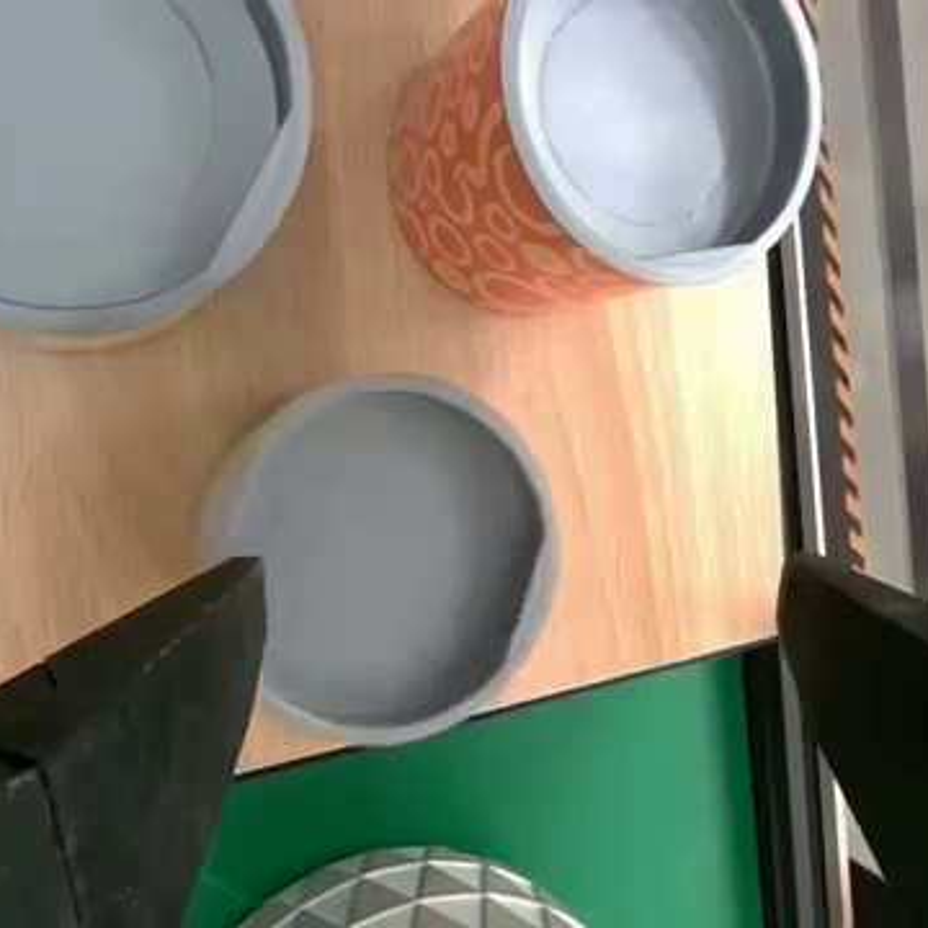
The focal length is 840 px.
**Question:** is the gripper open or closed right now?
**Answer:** the gripper is open.

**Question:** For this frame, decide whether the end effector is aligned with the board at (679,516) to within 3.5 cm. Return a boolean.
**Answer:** False

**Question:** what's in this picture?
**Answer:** a dark two-fingered gripper is over a wooden surface with three round grey-topped containers, one of them orange and patterned, next to a green area with a silver faceted object.

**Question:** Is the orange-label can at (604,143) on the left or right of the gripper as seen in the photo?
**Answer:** right

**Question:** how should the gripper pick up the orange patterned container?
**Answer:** gently, around its sides

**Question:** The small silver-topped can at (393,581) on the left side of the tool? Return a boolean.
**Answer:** True

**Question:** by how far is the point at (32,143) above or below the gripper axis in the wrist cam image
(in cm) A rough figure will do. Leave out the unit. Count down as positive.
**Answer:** -6

